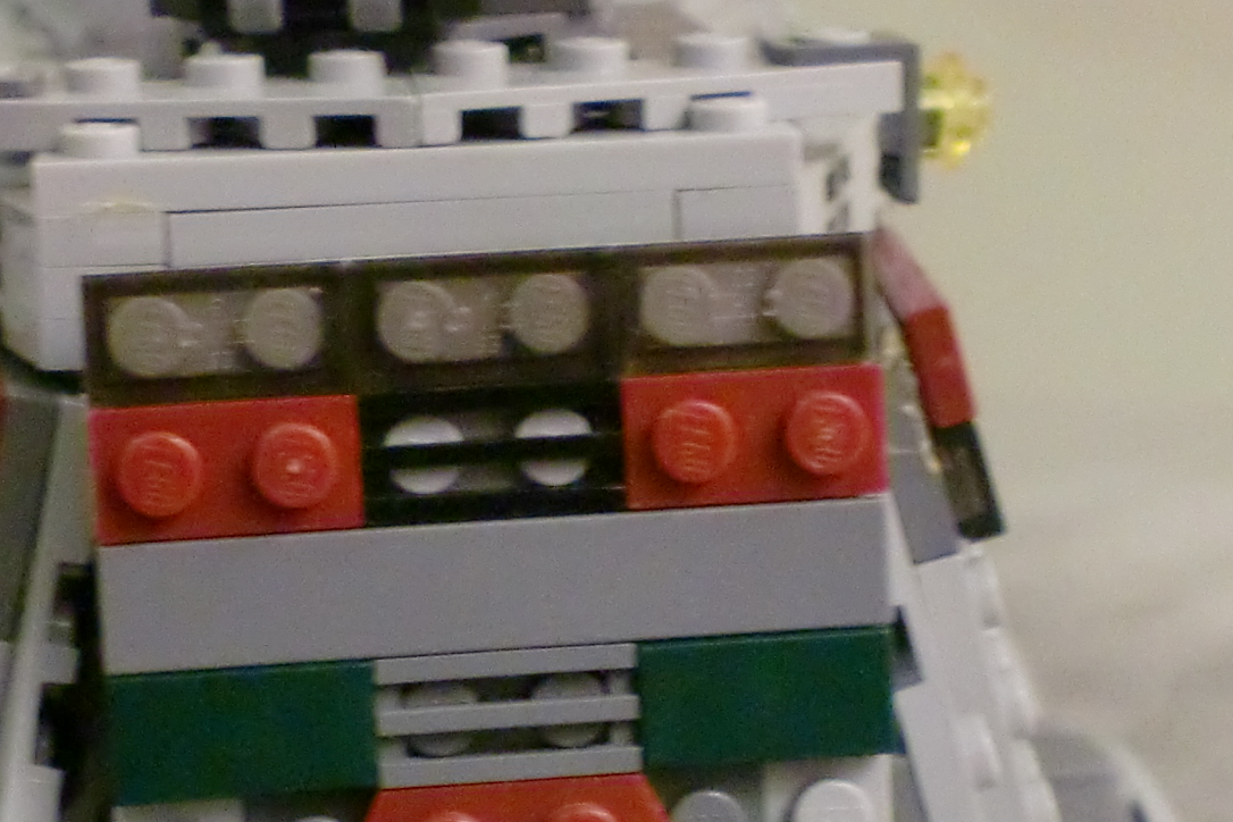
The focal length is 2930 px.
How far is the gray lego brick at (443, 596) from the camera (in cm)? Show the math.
Opposite edges: (100, 611), (890, 562)
Physical span ≈ 4.8 cm
Span in pixels = √((890 − 100)² + (611 − 562)²) = 792 px
Depth = focal length × physical span ÷ span in pixels = 2930 × 4.8 ÷ 792 = 17.8 cm
